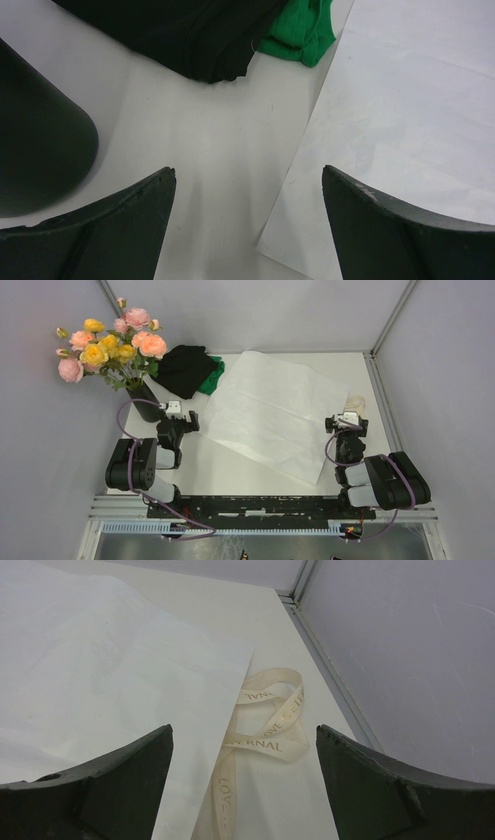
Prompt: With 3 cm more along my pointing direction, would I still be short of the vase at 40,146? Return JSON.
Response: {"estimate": false}

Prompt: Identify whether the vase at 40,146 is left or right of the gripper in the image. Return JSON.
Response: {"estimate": "left"}

